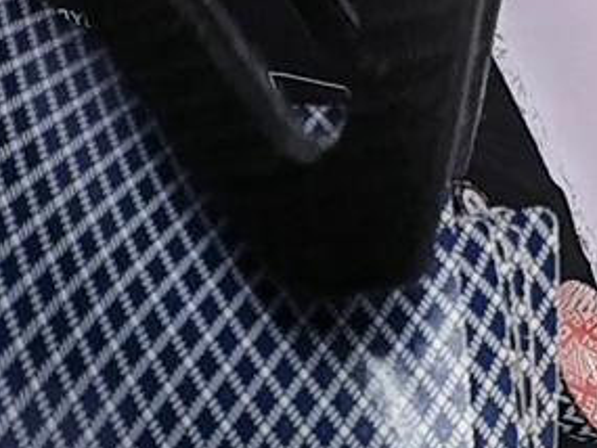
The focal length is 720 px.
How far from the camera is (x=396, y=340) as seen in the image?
0.235 feet

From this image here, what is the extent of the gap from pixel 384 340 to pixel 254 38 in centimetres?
42.6

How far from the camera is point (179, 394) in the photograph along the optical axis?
6.5 cm

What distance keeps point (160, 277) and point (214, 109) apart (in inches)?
0.66

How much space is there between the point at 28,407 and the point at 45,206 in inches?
0.71

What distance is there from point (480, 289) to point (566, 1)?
71.4 cm

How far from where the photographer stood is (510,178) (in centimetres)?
59.5

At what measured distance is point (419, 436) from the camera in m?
0.070

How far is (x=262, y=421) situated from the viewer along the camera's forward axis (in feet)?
0.222

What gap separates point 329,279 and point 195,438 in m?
0.019

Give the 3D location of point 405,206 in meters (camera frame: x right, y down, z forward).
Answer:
(0.009, -0.002, 0.061)

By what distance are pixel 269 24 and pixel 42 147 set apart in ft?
1.471

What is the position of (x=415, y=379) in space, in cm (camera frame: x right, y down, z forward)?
(1.2, 1.6, 7.1)

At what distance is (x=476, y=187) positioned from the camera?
0.552 metres

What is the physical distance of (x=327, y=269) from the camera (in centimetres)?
6.5

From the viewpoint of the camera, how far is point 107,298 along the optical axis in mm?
64

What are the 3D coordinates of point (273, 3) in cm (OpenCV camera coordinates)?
(-1.9, -16.2, 50.7)

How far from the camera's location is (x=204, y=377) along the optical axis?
66 millimetres
